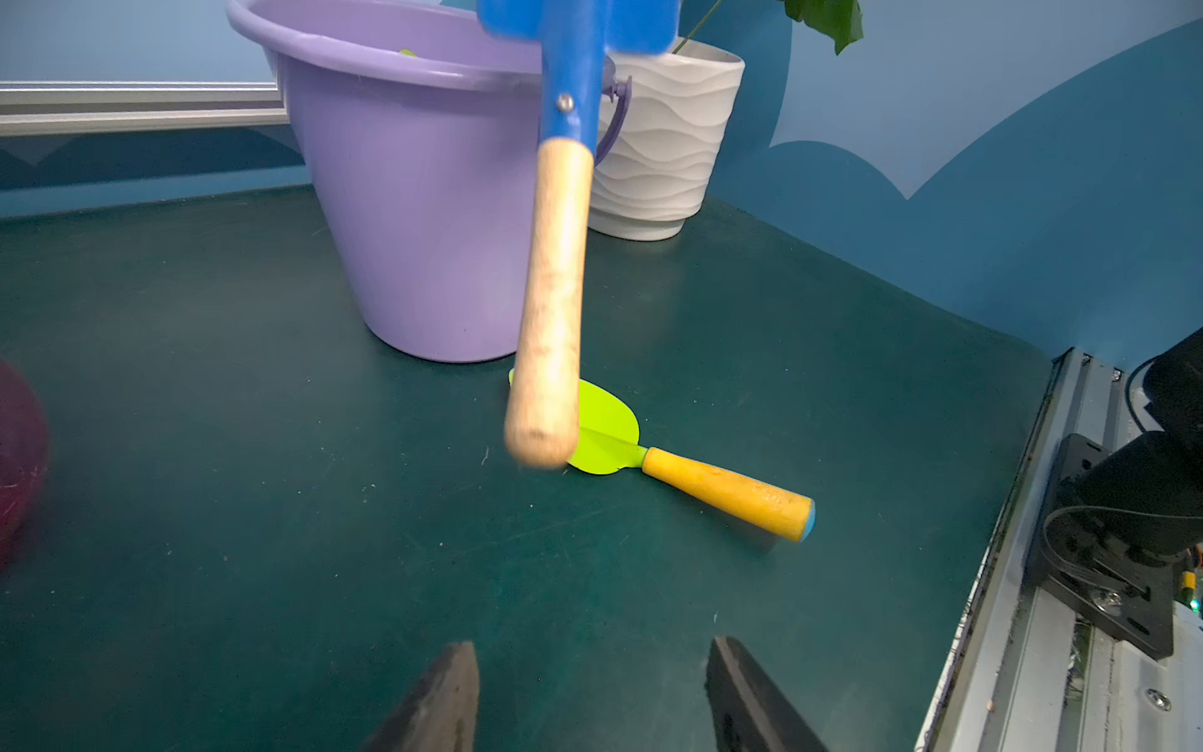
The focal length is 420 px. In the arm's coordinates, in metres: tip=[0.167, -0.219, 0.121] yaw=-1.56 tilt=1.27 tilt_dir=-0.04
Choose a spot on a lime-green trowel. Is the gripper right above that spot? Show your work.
Lime-green trowel: at (758, 502)
Spot straight below the gripper: (551, 736)
Offset right in the image ≈ 0.107 m
Offset up in the image ≈ 0.099 m
Image right, in the arm's axes = (cos(yaw), sin(yaw)) = (cos(-1.56), sin(-1.56)) = (0.011, -1.000)
Image up, in the arm's axes = (-sin(yaw), cos(yaw)) = (1.000, 0.011)
Move = offset right × image right + offset up × image up = 0.107 × (0.011, -1.000) + 0.099 × (1.000, 0.011) = (0.100, -0.106) m
Target = tip + move = (0.167, -0.219) + (0.100, -0.106) = (0.267, -0.325) m
Length of the move = √(0.100² + (-0.106)²) = 0.146 m
Lined up (within 0.02 m)? 0.146 ≥ 0.02, so no
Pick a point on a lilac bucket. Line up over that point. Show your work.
Lilac bucket: at (415, 131)
Spot straight below the gripper: (551, 736)
Offset right in the image ≈ -0.093 m
Offset up in the image ≈ 0.195 m
Image right, in the arm's axes = (cos(yaw), sin(yaw)) = (cos(-1.56), sin(-1.56)) = (0.011, -1.000)
Image up, in the arm's axes = (-sin(yaw), cos(yaw)) = (1.000, 0.011)
Move = offset right × image right + offset up × image up = -0.093 × (0.011, -1.000) + 0.195 × (1.000, 0.011) = (0.194, 0.095) m
Target = tip + move = (0.167, -0.219) + (0.194, 0.095) = (0.361, -0.124) m
Length of the move = √(0.194² + 0.095²) = 0.216 m
Lined up to begin with (within 0.02 m)? 0.216 ≥ 0.02, so no
